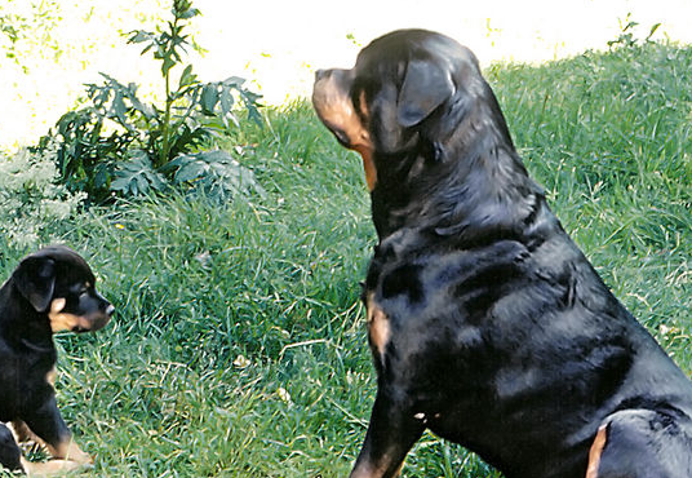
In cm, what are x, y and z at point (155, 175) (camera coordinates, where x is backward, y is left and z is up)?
(-579, 97, 33)

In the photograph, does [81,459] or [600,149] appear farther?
[600,149]

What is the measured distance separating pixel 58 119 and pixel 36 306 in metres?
2.56

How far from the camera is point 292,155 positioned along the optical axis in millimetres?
6392

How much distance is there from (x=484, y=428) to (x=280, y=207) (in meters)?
2.45

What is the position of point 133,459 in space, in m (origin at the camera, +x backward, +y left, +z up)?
(-4.19, 0.80, -0.82)

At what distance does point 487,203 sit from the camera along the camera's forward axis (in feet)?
11.4

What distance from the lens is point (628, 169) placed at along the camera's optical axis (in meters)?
6.28

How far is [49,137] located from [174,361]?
5.66ft

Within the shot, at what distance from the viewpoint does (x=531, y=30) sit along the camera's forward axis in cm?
857

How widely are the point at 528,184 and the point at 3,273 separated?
2.82 metres

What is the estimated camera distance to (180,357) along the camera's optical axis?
15.9ft

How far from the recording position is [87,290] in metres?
4.12

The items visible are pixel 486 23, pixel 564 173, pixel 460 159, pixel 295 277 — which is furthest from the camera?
pixel 486 23

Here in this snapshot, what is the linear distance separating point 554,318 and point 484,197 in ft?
1.44

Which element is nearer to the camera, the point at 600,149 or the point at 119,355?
the point at 119,355

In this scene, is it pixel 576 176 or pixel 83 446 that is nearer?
pixel 83 446

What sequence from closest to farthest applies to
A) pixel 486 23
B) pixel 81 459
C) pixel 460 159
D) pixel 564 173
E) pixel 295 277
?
pixel 460 159 → pixel 81 459 → pixel 295 277 → pixel 564 173 → pixel 486 23

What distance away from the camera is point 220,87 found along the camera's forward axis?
5.64 m

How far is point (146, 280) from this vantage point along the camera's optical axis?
203 inches

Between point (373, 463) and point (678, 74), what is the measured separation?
471 centimetres

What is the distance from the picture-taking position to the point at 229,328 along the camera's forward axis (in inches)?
194

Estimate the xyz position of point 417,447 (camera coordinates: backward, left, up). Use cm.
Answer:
(-429, -27, -79)
